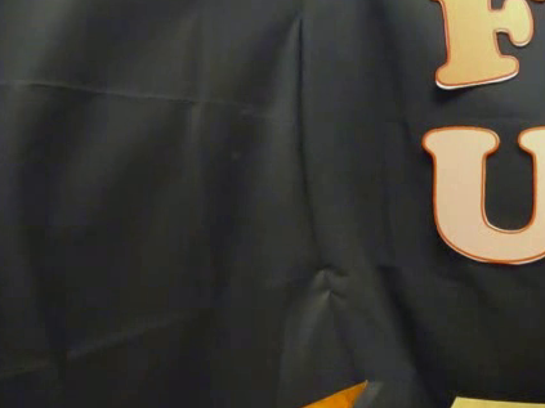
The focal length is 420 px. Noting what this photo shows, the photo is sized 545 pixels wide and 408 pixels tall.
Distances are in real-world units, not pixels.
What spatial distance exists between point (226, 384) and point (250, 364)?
71 millimetres

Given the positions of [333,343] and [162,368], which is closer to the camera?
[162,368]

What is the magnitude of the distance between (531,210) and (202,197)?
1.960 feet

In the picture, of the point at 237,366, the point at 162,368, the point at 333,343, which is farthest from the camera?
the point at 333,343

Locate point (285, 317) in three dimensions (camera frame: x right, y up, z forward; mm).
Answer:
(12, -254, 813)

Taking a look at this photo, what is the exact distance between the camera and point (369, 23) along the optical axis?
87.0cm

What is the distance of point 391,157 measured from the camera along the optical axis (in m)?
0.844

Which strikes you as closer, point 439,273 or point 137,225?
point 137,225

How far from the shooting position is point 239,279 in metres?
0.736

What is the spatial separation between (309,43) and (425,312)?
2.448 ft

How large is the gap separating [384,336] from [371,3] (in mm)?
882

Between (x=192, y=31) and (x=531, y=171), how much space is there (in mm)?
699

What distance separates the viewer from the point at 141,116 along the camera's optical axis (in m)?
0.602

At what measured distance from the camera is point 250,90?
79.6 centimetres

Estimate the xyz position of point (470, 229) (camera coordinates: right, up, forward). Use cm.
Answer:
(38.0, -5.9, 72.5)

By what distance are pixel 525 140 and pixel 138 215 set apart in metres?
0.691

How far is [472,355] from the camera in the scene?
2.445ft

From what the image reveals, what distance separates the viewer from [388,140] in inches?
33.31

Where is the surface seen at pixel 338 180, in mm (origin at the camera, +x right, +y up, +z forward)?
(141, 56, 881)

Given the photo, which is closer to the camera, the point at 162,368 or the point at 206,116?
the point at 162,368

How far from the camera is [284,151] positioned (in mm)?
871

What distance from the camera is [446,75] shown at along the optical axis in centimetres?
75.8

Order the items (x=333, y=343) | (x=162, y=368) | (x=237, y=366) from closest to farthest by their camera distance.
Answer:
(x=162, y=368) < (x=237, y=366) < (x=333, y=343)
